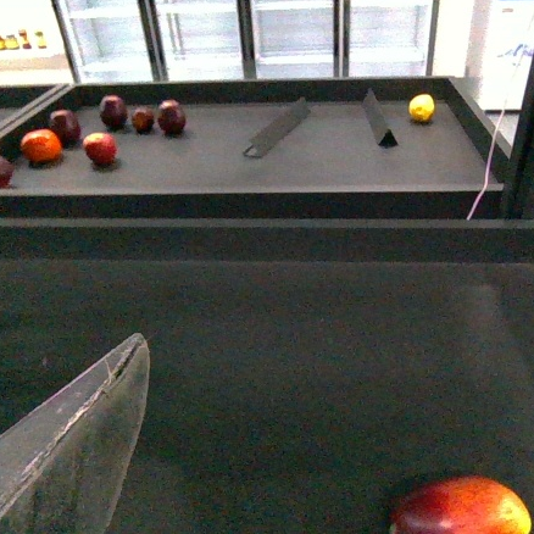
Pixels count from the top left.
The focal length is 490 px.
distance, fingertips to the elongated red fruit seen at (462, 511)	38.4 cm.
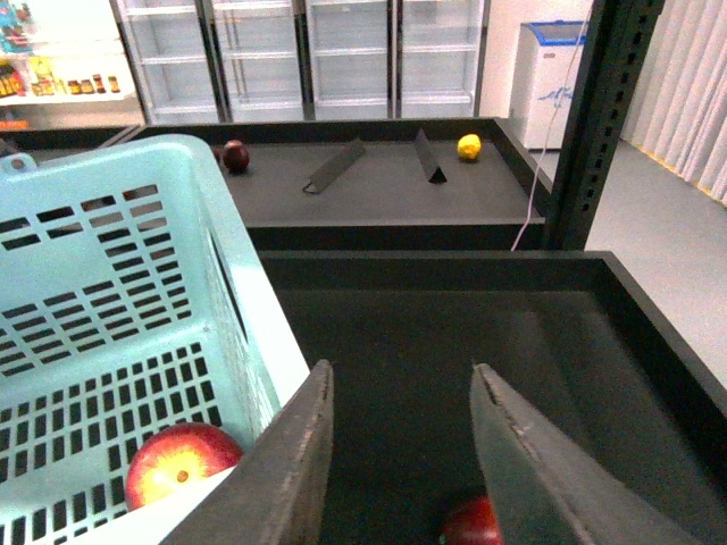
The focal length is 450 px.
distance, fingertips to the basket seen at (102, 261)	34.5 cm.
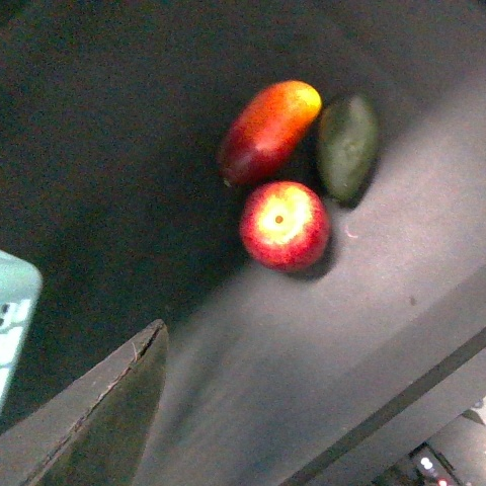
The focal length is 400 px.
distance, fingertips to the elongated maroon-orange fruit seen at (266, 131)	30.3 cm.
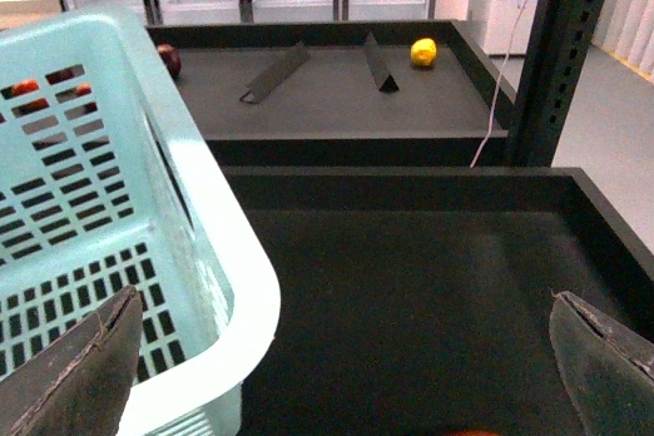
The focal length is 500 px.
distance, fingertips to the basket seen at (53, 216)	36.2 cm.
